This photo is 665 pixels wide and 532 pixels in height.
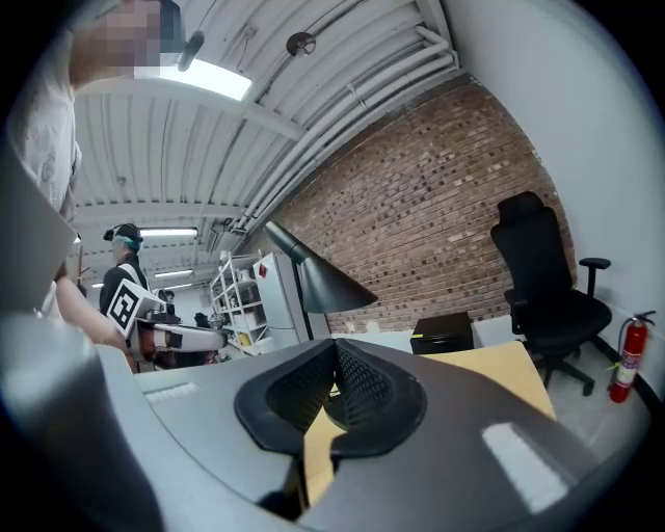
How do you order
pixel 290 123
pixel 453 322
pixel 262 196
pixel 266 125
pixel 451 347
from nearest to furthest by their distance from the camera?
pixel 451 347 → pixel 453 322 → pixel 266 125 → pixel 290 123 → pixel 262 196

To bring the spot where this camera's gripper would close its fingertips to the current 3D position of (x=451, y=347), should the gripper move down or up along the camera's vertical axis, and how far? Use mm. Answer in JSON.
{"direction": "down", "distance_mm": 500}

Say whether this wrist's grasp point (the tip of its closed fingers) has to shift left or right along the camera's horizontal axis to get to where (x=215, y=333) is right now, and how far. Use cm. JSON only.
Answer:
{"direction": "left", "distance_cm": 14.8}

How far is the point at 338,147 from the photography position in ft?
5.380

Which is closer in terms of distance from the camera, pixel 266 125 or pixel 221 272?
pixel 266 125

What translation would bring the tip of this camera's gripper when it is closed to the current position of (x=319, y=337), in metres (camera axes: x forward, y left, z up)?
(1.710, 0.183, -0.871)

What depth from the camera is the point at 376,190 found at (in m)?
1.462

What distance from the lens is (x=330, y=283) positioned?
0.925 ft

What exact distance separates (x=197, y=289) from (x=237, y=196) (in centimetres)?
430.3

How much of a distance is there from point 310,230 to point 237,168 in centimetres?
142.8

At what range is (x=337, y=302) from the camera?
0.848ft

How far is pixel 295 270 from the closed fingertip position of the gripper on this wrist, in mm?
271

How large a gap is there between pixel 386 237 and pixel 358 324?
1.036 meters

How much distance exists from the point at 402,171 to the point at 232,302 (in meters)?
3.627

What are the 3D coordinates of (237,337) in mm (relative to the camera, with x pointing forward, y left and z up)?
(2783, 2047, -1568)

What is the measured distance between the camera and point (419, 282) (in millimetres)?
1305

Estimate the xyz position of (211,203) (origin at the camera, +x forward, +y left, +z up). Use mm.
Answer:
(2275, 2221, 1074)

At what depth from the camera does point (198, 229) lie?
2783 millimetres

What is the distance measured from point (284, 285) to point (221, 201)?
2142 millimetres

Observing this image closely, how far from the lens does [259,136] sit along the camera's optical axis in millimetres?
1479

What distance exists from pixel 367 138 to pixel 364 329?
7.116ft

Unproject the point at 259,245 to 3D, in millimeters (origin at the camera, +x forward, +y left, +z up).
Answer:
(3059, 1581, 356)

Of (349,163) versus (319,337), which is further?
(319,337)

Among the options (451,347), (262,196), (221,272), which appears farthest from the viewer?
(221,272)

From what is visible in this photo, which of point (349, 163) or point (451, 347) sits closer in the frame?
point (451, 347)

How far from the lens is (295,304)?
168.4cm

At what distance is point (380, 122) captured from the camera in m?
1.310
